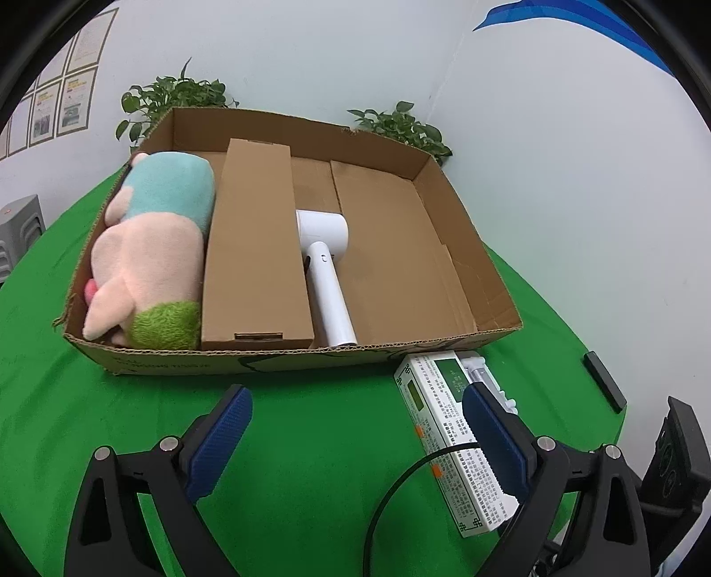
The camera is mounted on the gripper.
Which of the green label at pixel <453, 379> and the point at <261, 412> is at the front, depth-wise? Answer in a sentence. Depth-wise, of the green label at pixel <453, 379> and the point at <261, 412>, the nearer is the point at <261, 412>.
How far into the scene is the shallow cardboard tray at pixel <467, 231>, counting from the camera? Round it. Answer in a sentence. Measured from the camera, the shallow cardboard tray at pixel <467, 231> is 36 centimeters away.
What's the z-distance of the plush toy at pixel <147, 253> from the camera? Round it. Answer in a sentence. The camera is separated from the plush toy at pixel <147, 253> by 15 centimeters.
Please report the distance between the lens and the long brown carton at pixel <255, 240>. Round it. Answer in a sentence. From the viewpoint of this photo, the long brown carton at pixel <255, 240> is 20 centimeters away.
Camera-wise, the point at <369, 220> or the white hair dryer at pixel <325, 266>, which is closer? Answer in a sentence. Comparing how far the point at <369, 220> and the white hair dryer at pixel <325, 266> are from the camera, the nearer is the white hair dryer at pixel <325, 266>.
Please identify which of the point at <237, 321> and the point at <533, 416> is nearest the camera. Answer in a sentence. Between the point at <237, 321> and the point at <533, 416>, the one that comes first in depth is the point at <237, 321>.
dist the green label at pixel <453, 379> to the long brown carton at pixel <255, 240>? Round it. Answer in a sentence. The vector from the green label at pixel <453, 379> to the long brown carton at pixel <255, 240> has a length of 21 centimeters.
